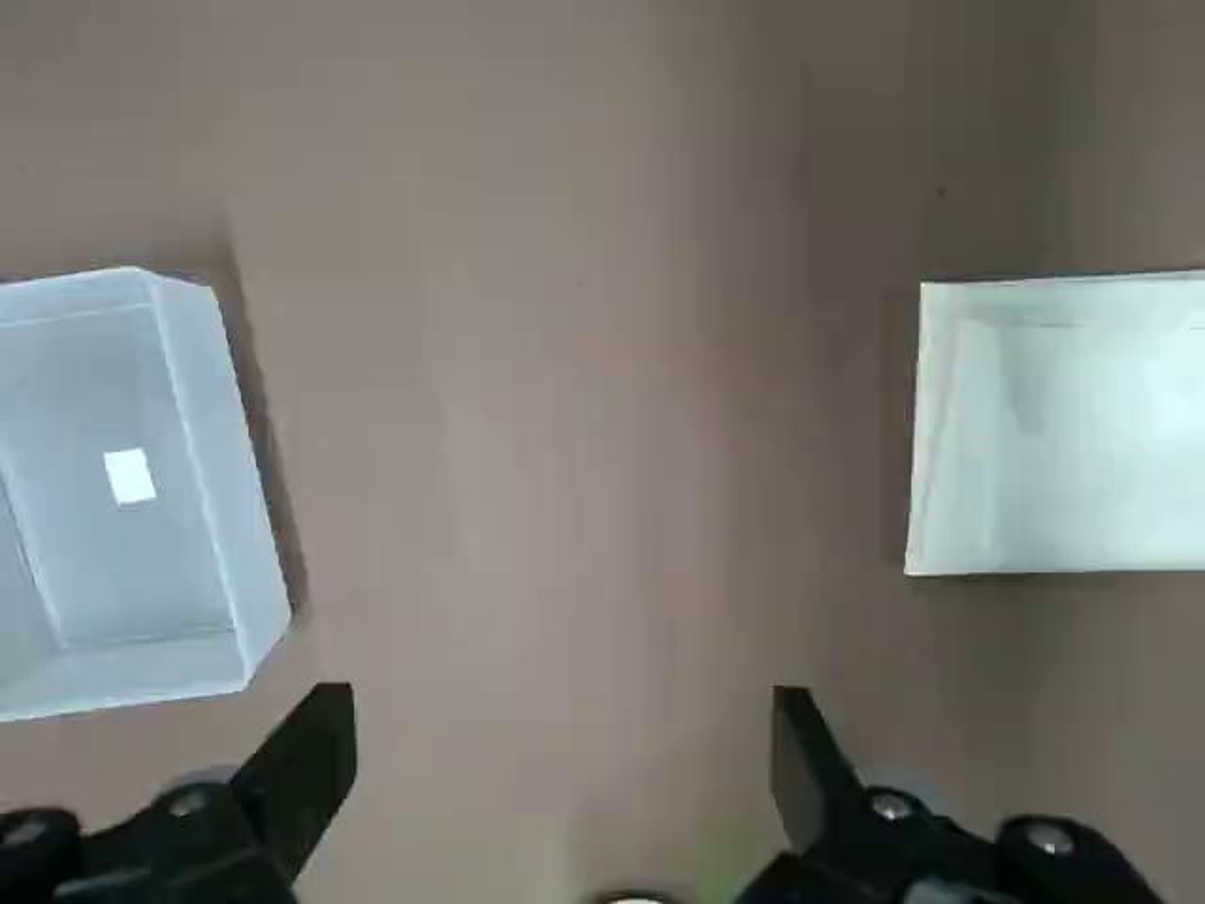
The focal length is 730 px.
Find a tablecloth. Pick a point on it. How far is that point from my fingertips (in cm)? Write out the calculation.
Where the fingertips would meet: at (567, 699), depth ≈ 15.6 cm
Tablecloth: at (1060, 420), depth ≈ 61.1 cm
Forward = object depth − fingertip depth = 61.1 − 15.6 = 45.5 cm
Right of the fingertips ≈ 39.2 cm
Down from the fingertips ≈ -8.6 cm
Straight-line distance = √(forward² + right² + down²) = √(45.5² + 39.2² + (-8.6)²) = 60.7 cm
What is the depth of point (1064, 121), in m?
0.569
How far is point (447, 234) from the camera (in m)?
0.589
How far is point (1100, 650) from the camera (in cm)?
65.5
